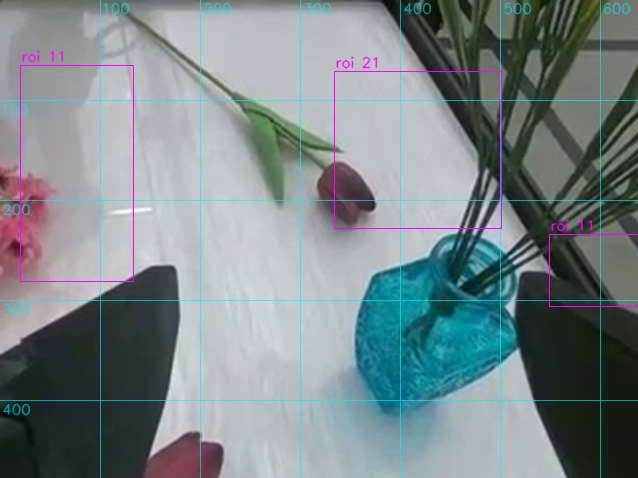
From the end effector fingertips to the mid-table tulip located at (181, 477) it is 10.1 inches.
